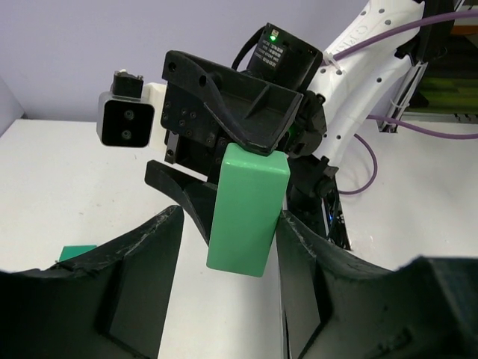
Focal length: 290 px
- the green block at <252, 179> horizontal side vs hand: right
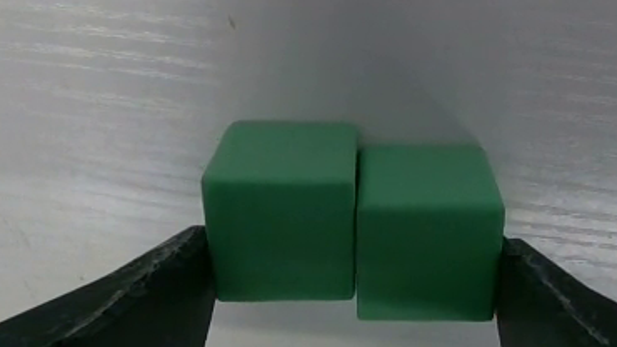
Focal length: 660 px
- the green block at <280, 179> horizontal side vs hand: left
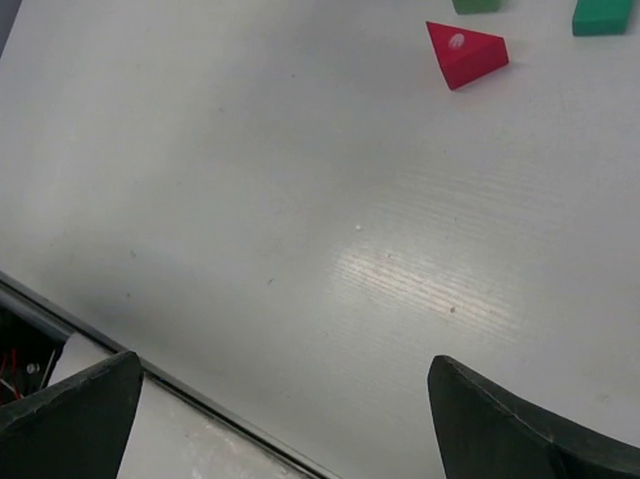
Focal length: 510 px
- the green block at <591, 18> horizontal side vs hand: right
